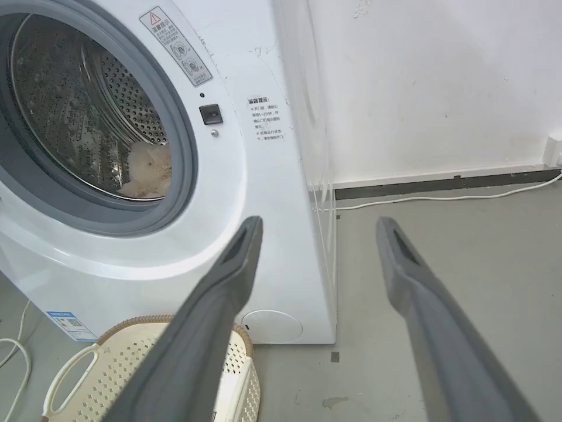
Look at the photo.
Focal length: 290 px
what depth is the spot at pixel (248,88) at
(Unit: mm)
Looks like 320 mm.
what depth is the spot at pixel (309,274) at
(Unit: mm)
Looks like 454 mm.
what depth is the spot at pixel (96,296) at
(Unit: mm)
Looks like 585 mm.
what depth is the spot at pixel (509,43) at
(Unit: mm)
Looks like 655 mm.
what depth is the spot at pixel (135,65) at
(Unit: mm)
Looks like 346 mm.
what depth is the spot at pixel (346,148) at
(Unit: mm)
Looks like 874 mm.
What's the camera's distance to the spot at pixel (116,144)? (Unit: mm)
That's 704 mm.
